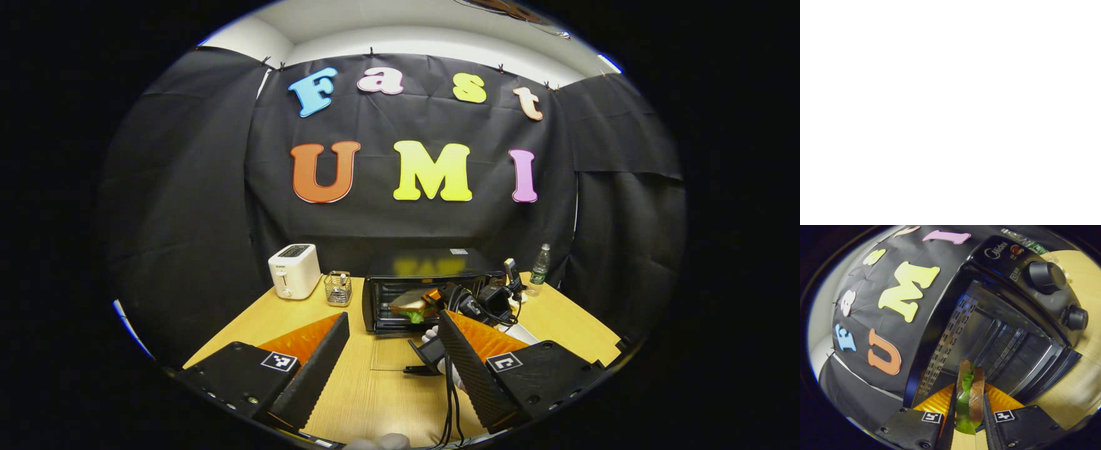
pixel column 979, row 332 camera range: 46.8 cm.
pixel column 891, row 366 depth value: 62.5 cm.
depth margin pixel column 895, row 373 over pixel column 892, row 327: 11.3 cm.
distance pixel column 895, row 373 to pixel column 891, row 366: 7.2 cm.
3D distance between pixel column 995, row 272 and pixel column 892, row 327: 59.4 cm.
